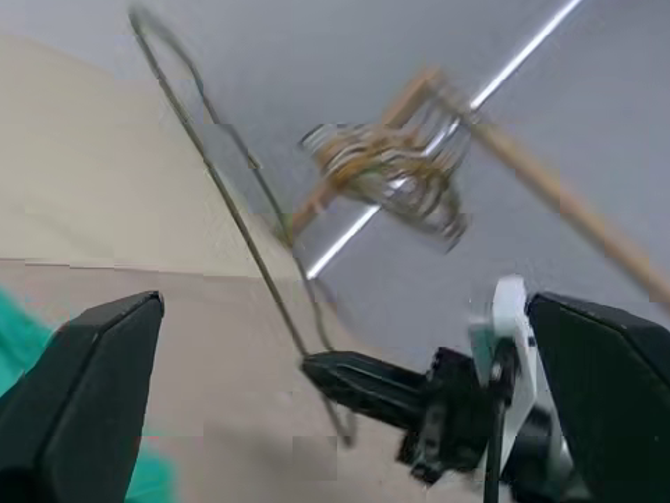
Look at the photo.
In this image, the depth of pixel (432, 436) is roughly 30 centimetres.
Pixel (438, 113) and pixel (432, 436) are 60 centimetres apart.
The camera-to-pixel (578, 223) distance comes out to 85 centimetres.
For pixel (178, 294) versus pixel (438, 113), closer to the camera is pixel (178, 294).
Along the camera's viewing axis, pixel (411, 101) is 83 centimetres out.
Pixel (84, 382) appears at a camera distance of 7 centimetres.
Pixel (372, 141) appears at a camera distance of 74 centimetres.
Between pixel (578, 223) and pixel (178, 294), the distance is 63 centimetres.
